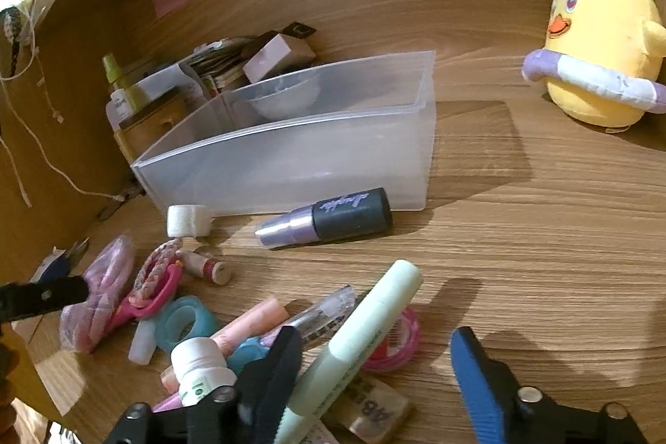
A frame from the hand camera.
If a scanner read this picture from top to bottom, which of the purple tube or the tan block located at x=374, y=414 would get scanned first?
Answer: The purple tube
If this photo were rotated 90 degrees clockwise, would the white bottle located at x=201, y=373 end up above or below the tan block located at x=374, y=414?
Answer: Above
Moving the tan block located at x=374, y=414 only sideways to close the gap with the white bottle located at x=201, y=373, does it go right or left?
Answer: Left
